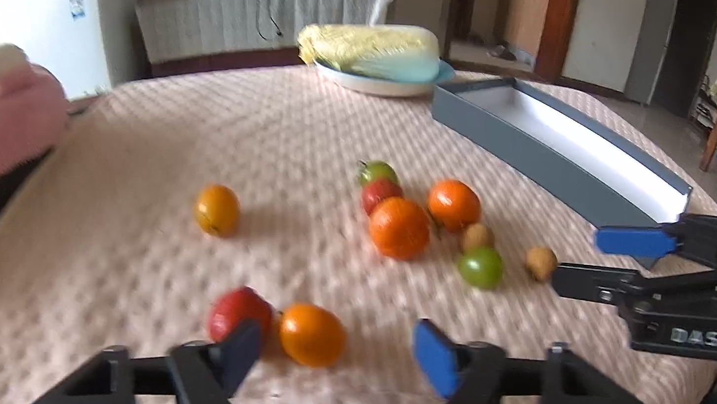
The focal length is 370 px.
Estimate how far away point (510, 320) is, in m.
0.207
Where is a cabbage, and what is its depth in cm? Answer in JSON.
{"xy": [375, 53], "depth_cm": 45.0}
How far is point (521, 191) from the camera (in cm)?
31.2
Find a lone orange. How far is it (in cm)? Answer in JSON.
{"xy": [215, 209], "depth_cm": 23.7}
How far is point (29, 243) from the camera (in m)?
0.230
